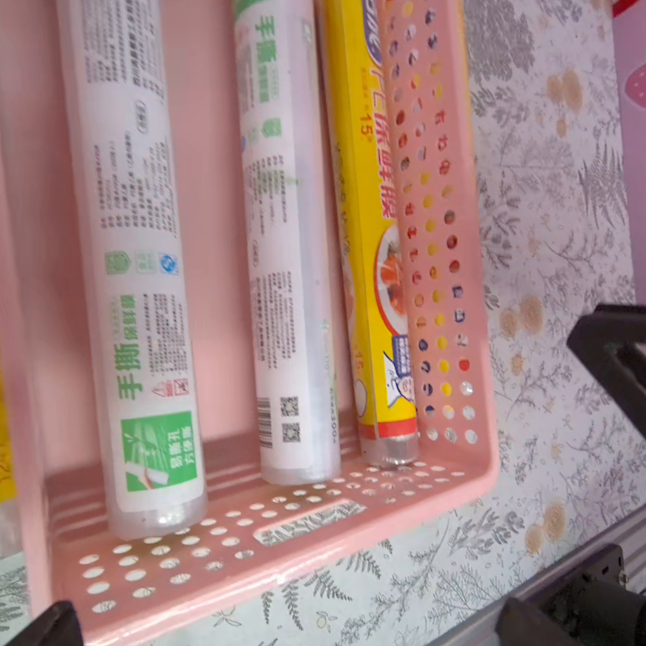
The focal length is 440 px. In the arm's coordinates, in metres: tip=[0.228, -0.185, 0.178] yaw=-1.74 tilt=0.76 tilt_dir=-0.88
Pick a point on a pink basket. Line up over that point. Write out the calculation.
Pink basket: at (271, 532)
Where the gripper would land: (158, 504)
Gap right in the picture ~ 0.053 m
Gap up in the picture ~ -0.017 m
Picture right, in the arm's axes = (cos(yaw), sin(yaw)) = (cos(-1.74), sin(-1.74)) = (-0.168, -0.986)
Picture up, in the arm's axes = (-sin(yaw), cos(yaw)) = (0.986, -0.168)
Move = gap right * picture right + gap up * picture up = 0.053 * (-0.168, -0.986) + (-0.017) * (0.986, -0.168) = (-0.026, -0.049) m
Goal = tip + move = (0.228, -0.185) + (-0.026, -0.049) = (0.202, -0.234) m
Distance to move = sqrt((-0.026)**2 + (-0.049)**2) = 0.055 m
Already lined up (within 0.02 m)? 0.055 >= 0.02, so no
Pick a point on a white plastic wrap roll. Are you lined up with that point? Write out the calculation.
White plastic wrap roll: at (275, 21)
Where the gripper would land: (158, 504)
Gap right in the picture ~ 0.057 m
Gap up in the picture ~ 0.242 m
Picture right, in the arm's axes = (cos(yaw), sin(yaw)) = (cos(-1.74), sin(-1.74)) = (-0.168, -0.986)
Picture up, in the arm's axes = (-sin(yaw), cos(yaw)) = (0.986, -0.168)
Move = gap right * picture right + gap up * picture up = 0.057 * (-0.168, -0.986) + 0.242 * (0.986, -0.168) = (0.229, -0.097) m
Goal = tip + move = (0.228, -0.185) + (0.229, -0.097) = (0.457, -0.282) m
Distance to move = sqrt(0.229**2 + (-0.097)**2) = 0.249 m
Lined up (within 0.02 m)? 0.249 >= 0.02, so no
